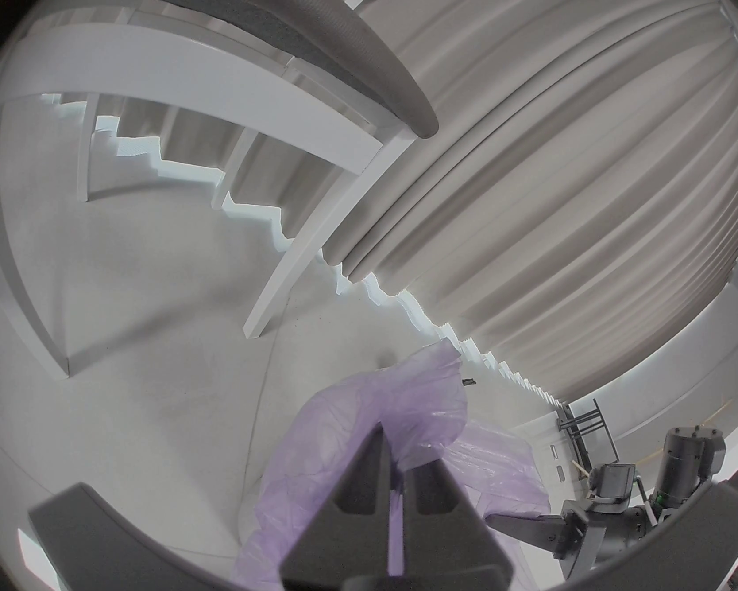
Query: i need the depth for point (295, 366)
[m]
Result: Approx. 0.458 metres
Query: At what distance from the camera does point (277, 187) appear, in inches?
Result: Approx. 23.0 inches
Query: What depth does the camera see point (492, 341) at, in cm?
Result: Approx. 95.8 centimetres
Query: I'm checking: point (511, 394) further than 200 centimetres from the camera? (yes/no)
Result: No
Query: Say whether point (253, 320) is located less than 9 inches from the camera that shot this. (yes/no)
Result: No
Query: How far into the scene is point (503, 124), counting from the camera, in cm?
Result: Approx. 39.0 centimetres
